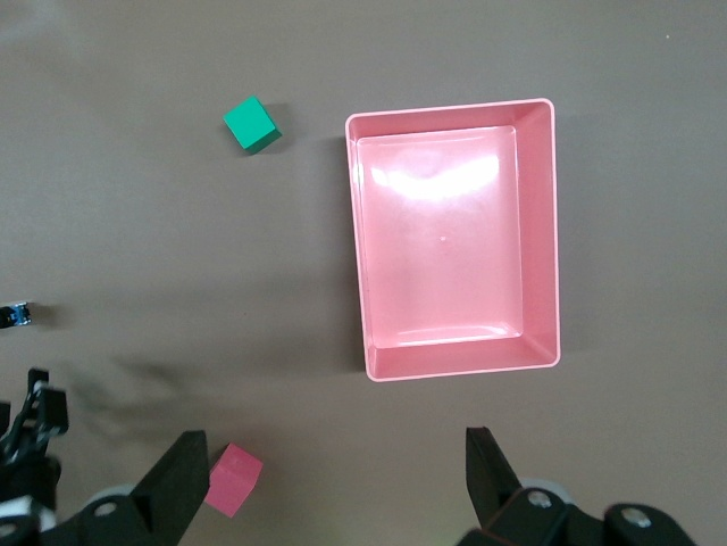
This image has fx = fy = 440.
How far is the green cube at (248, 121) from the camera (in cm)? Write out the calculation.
Physical size ≈ 5.9 cm
Edges: (238, 106), (266, 146)
Size in the image = √((266 - 238)² + (146 - 106)²) = 49 px
Depth = focal length · physical size / size in the image = 440 · 5.9 / 49 = 53.0 cm
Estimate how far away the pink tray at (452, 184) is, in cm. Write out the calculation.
Physical size ≈ 25.6 cm
Edges: (356, 248), (556, 232)
Size in the image = √((556 - 356)² + (248 - 232)²) = 201 px
Depth = focal length · physical size / size in the image = 440 · 25.6 / 201 = 56.0 cm
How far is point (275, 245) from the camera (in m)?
0.618
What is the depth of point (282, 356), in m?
0.641
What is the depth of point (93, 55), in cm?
58.1
